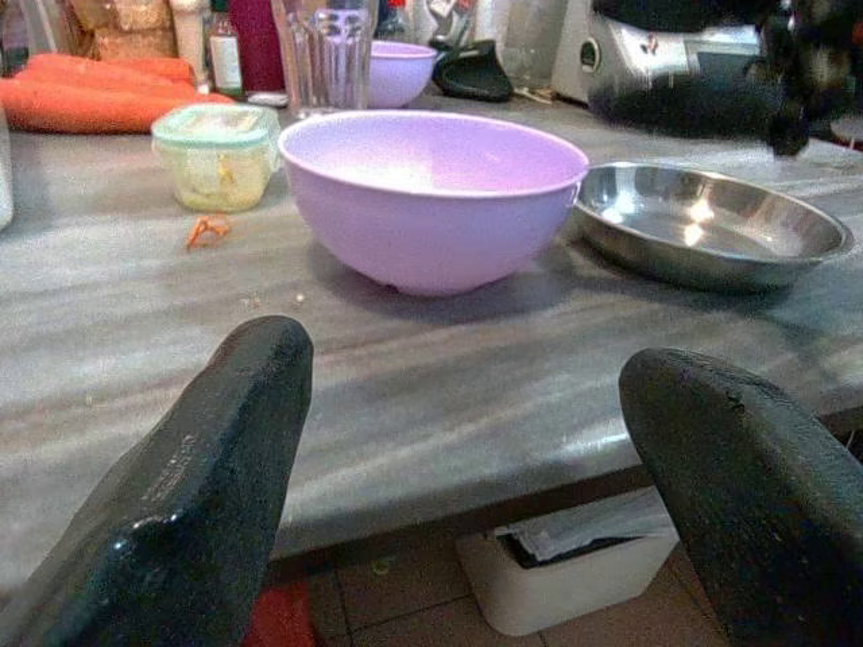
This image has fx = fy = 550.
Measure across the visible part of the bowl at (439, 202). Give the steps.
Real size ≈ 11.9 cm
Endpoints: (295, 202), (573, 202)
Size in pixels = 573 - 295 = 278 px
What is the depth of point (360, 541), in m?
0.158
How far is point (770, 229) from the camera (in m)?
0.327
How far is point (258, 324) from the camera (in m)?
0.092
